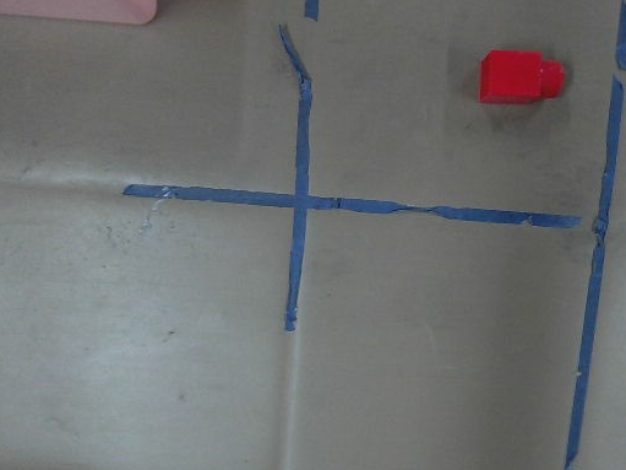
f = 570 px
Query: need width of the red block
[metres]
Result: ~0.034m
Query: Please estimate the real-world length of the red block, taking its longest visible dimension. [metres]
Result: ~0.059m
